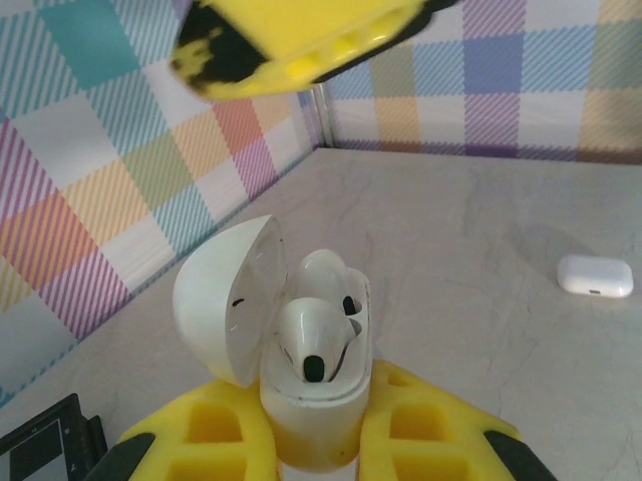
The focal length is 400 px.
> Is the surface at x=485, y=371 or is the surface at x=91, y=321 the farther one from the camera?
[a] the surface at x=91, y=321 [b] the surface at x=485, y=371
[a]
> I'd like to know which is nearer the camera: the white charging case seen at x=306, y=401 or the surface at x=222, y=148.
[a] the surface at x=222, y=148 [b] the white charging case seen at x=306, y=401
[b]
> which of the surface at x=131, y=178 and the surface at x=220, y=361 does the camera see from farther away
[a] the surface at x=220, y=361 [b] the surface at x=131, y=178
[b]
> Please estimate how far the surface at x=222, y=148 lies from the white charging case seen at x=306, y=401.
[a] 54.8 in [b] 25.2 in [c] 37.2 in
[b]
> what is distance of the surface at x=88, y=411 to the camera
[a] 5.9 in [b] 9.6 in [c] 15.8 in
[c]
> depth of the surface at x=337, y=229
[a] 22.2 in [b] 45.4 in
[a]
